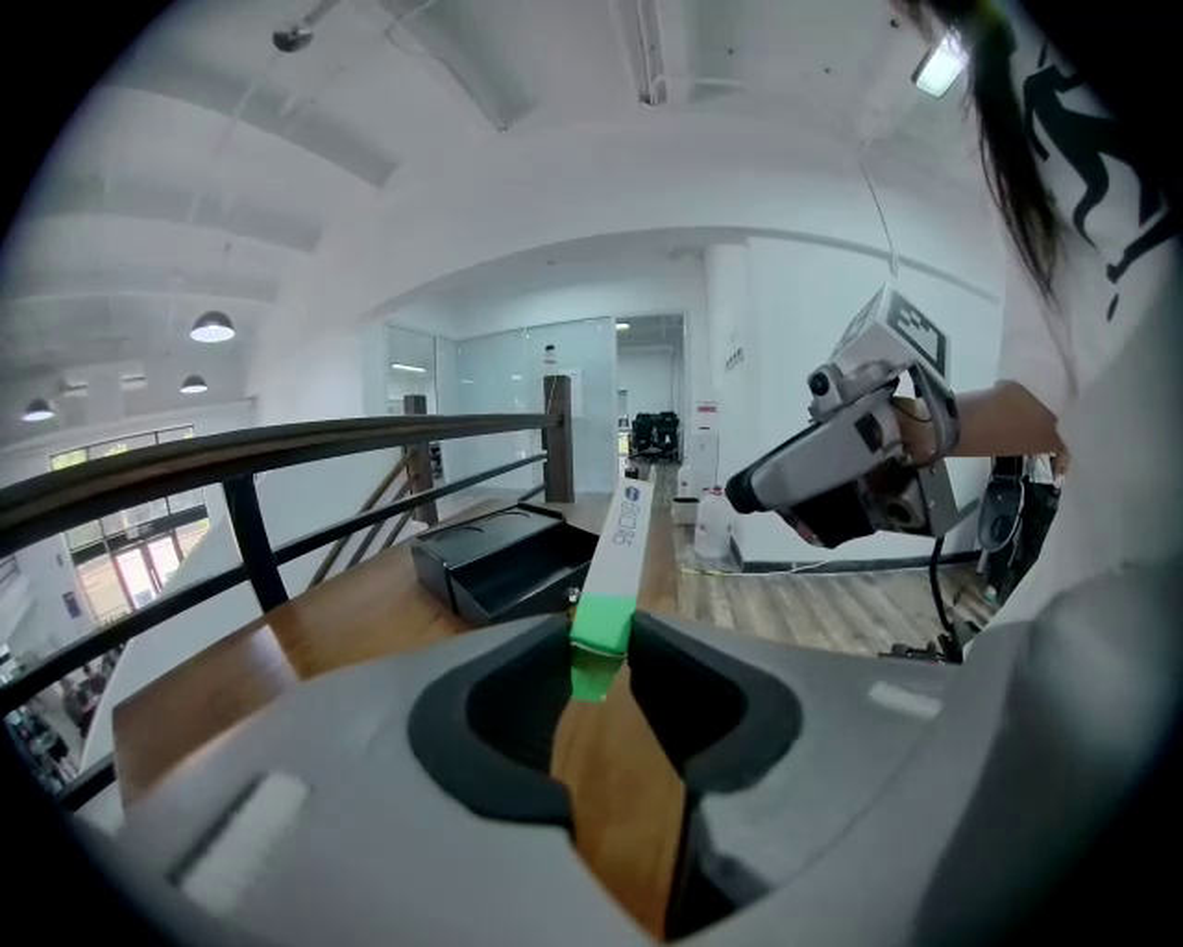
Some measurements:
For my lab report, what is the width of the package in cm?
2.1
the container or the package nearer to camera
package
